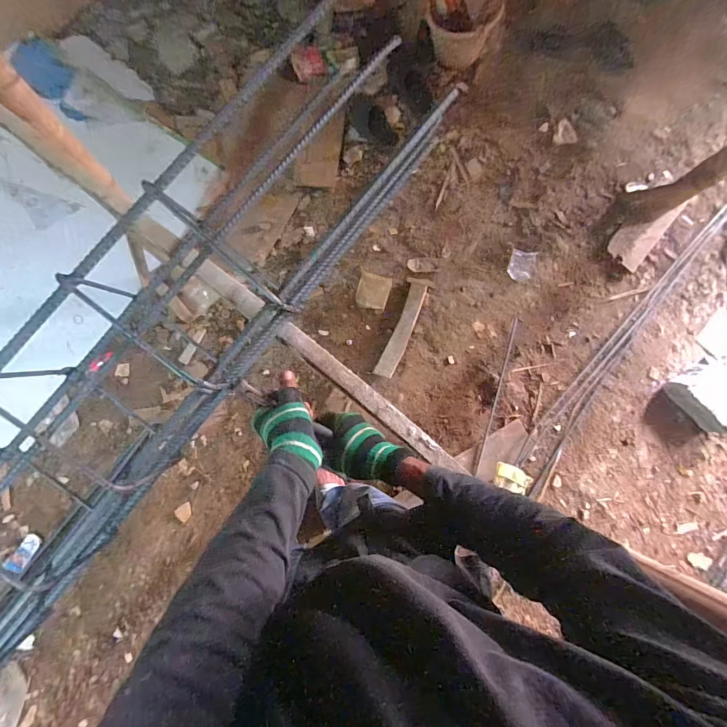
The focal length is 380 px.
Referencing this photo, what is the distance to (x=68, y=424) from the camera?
51.58 inches

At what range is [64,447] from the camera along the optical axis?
1.28m

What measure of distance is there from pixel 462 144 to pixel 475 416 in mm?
1056

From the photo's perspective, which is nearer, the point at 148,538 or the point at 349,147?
the point at 148,538

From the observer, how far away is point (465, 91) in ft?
4.81

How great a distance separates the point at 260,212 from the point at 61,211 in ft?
2.56

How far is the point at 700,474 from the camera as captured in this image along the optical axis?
1414 millimetres

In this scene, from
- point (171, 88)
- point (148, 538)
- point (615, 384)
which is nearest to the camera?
point (148, 538)

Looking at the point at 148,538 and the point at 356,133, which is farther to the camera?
the point at 356,133

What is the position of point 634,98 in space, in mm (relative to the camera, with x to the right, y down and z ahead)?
(1067, -1041, 1489)

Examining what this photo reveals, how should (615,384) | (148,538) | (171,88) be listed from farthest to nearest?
(171,88)
(615,384)
(148,538)

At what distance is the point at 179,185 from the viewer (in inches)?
54.77

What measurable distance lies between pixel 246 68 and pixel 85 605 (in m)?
2.07

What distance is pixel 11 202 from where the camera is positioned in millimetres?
1437

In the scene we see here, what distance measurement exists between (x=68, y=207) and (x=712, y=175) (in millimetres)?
2304

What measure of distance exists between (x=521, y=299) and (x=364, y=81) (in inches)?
42.83

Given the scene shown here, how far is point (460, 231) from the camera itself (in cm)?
146.8

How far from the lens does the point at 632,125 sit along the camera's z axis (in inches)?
58.42

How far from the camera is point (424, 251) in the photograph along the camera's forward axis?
1.44m

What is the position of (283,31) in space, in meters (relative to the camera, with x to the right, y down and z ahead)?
(-0.323, -1.338, 1.527)

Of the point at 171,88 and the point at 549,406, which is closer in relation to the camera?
the point at 549,406

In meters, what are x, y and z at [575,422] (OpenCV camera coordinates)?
(0.763, 0.214, 1.363)

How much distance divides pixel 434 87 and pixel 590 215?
786 millimetres
